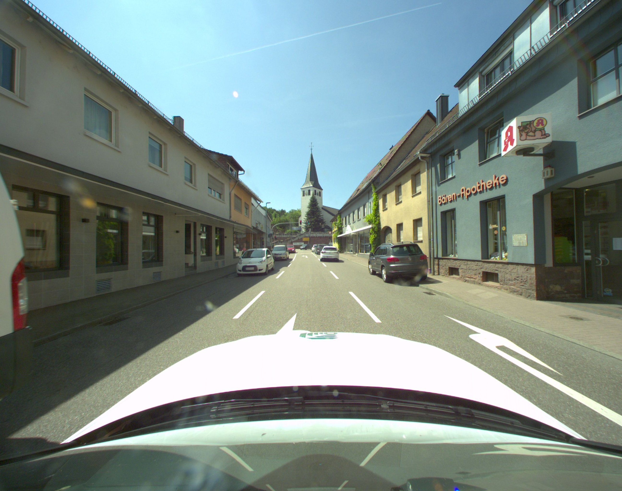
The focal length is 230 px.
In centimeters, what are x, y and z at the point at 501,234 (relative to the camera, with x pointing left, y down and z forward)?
(-626, -32, 781)

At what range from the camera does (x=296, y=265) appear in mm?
18037

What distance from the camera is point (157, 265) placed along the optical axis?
9.75m

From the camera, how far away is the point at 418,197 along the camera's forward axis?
42.7 ft

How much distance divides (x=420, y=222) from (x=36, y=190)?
1410 centimetres

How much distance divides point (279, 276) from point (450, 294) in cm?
738

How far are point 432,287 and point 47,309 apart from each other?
9.22m

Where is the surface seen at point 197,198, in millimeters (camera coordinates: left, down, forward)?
(6646, -2532, 13122)

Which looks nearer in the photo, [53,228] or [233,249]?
[53,228]

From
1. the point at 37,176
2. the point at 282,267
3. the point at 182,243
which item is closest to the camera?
the point at 37,176

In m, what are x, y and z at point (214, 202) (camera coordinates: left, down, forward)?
(6.59, -2.67, 15.22)

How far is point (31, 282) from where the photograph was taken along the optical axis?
1.97m

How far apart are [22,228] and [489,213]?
11.0 metres

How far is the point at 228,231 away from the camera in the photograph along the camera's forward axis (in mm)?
17418

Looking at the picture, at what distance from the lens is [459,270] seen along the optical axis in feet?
31.6

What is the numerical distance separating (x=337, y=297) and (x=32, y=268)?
580 cm

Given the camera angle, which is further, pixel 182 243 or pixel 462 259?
pixel 182 243

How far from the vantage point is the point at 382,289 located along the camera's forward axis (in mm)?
8180

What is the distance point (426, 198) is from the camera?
12.1 m

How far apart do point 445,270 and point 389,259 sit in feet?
9.89

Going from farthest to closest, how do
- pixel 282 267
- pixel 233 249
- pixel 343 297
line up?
pixel 233 249, pixel 282 267, pixel 343 297

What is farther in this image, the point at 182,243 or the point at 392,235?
the point at 392,235

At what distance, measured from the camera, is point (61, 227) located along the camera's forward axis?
7.46 feet
